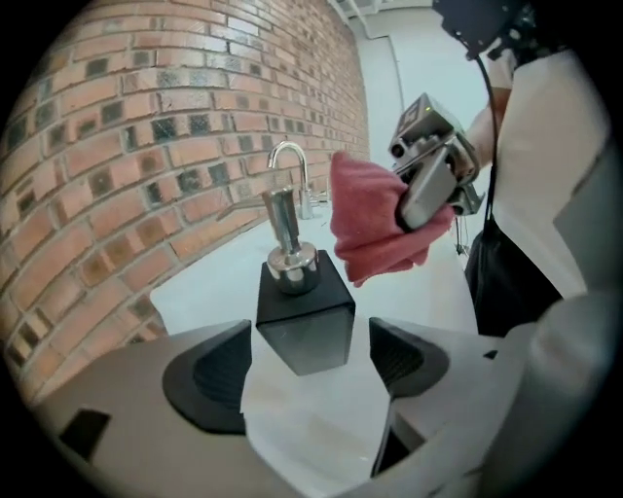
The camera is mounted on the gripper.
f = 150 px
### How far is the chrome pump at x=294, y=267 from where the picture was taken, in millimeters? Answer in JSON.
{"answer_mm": 72}

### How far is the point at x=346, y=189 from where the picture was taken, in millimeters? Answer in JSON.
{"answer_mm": 106}

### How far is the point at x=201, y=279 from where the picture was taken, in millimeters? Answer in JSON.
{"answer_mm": 286}

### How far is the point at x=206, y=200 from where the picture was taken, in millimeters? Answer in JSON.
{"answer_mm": 292}

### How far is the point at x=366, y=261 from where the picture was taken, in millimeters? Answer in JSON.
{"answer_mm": 115}

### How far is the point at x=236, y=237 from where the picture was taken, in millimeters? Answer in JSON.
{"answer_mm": 380}

